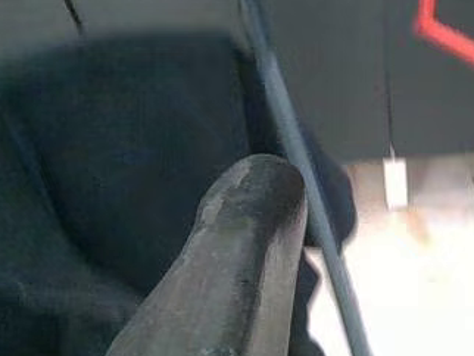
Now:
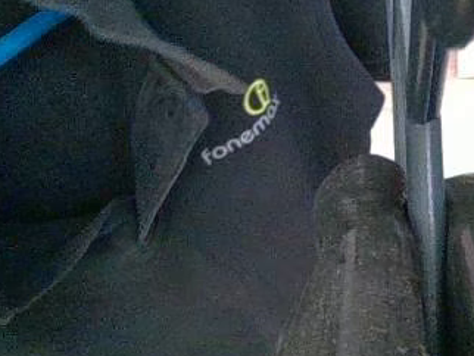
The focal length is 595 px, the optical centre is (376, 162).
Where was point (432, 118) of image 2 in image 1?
moved
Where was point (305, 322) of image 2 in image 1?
on the gripper
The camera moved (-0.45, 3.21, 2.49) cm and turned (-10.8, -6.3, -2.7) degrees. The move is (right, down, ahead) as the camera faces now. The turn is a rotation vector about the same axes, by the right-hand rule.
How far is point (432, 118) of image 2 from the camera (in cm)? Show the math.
Same point in image 1: it moved, so can't triangulate
Depth by eye ≈ 8.3 cm
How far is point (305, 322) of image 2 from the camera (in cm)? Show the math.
Same point in image 1: it moves with the camera, so can't triangulate
Depth by eye ≈ 6.4 cm
